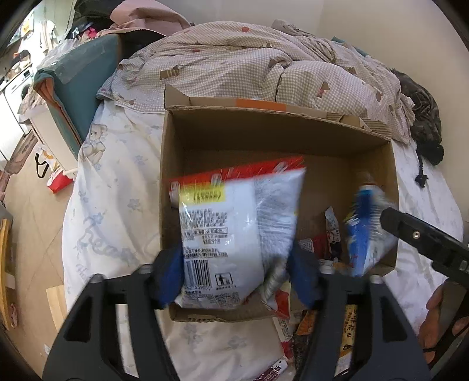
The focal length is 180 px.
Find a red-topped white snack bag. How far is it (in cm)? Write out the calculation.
Pixel: (238, 213)
Edge pixels: (181, 237), (295, 231)
Span in the image = √((295 - 181)² + (237 - 231)²) = 114 px
True span ≈ 6.0 cm
Depth = focal length × true span / span in the image = 180 × 6.0 / 114 = 9.5 cm
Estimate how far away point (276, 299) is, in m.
0.089
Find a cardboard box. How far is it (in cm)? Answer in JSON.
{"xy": [207, 134], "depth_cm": 18.7}
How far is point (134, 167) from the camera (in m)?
0.288
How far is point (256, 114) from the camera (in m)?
0.149
